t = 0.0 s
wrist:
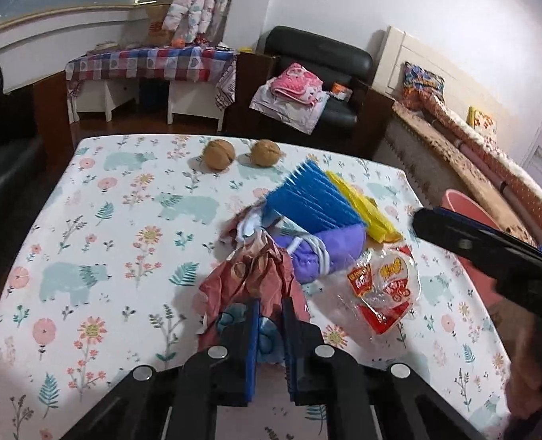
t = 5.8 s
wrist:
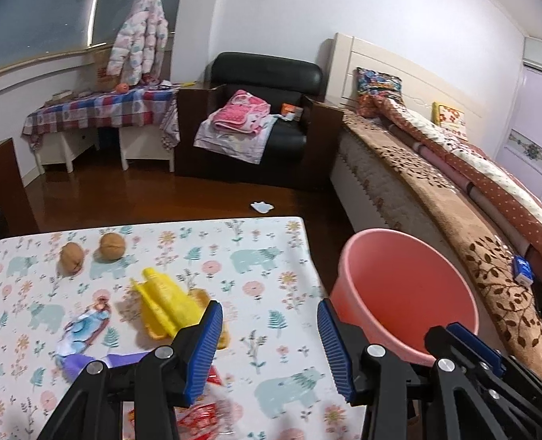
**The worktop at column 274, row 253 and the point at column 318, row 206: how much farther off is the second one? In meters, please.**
1.050m.

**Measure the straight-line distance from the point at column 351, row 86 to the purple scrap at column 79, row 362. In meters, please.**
2.033m.

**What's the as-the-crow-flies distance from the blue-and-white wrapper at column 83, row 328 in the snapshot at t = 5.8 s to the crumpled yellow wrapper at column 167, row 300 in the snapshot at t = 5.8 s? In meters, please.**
0.096m.

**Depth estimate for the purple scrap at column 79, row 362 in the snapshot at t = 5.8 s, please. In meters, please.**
0.134m.

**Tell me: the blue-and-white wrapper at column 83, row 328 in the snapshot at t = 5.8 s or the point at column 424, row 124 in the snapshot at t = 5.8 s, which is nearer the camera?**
The blue-and-white wrapper at column 83, row 328 in the snapshot at t = 5.8 s.

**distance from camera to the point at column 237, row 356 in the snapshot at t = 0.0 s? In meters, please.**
0.073m.

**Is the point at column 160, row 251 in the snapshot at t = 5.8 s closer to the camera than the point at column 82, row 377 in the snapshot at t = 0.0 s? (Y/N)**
N.

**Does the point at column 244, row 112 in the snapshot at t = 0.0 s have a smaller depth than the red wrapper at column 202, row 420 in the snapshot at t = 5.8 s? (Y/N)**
N.

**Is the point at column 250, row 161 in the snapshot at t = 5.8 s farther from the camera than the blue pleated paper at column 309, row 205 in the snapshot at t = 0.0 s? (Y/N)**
Y.

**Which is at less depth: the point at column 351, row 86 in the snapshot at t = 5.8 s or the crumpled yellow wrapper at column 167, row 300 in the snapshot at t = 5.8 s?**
The crumpled yellow wrapper at column 167, row 300 in the snapshot at t = 5.8 s.

